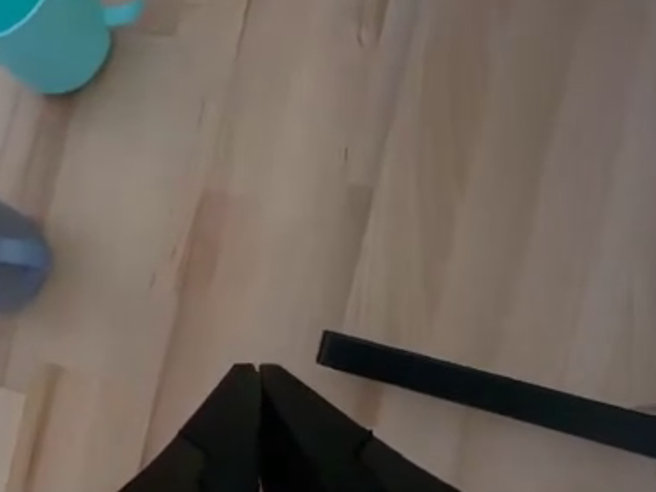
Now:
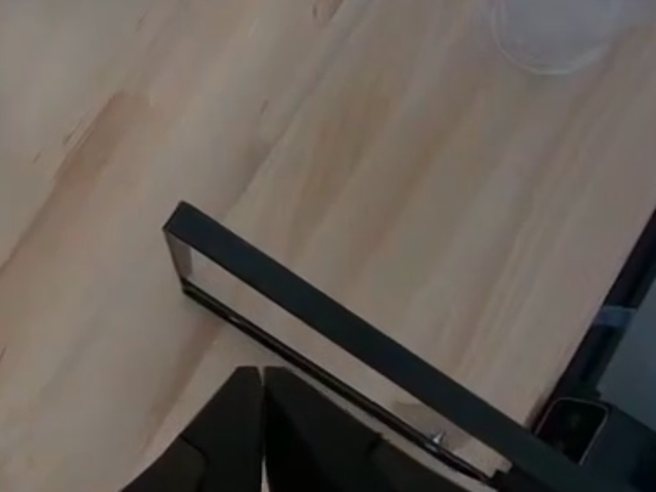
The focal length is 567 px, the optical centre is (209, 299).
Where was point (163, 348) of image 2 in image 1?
hidden
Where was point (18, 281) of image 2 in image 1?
[175, 402]
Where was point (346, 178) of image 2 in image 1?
[461, 197]
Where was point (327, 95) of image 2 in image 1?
[409, 122]
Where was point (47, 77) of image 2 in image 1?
[137, 206]
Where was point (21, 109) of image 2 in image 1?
[124, 243]
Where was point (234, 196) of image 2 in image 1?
[349, 250]
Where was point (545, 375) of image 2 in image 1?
out of view
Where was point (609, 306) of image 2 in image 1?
out of view
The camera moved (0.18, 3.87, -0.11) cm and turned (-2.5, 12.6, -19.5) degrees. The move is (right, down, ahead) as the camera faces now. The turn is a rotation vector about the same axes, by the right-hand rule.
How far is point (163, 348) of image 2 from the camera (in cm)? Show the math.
In image 1: hidden, so can't triangulate
Depth by eye: about 35.8 cm
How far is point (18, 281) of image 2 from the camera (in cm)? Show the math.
In image 1: (175, 402)
Lens distortion: small
Without the rotation = (175, 402) rotated by (2.5, -12.6, 19.5) degrees = (19, 342)
Shift in y = 342 - 281 = 61 px
Pixels from centre = 342 - 299 = 43 px
Depth = (focal length * move down - pixels from centre * move ahead) / shift = (567 * 3.87 - 43 * (-0.11)) / 61 = (2194.29 - (-4.73)) / 61 = 2199.02 / 61 = 36.0 cm
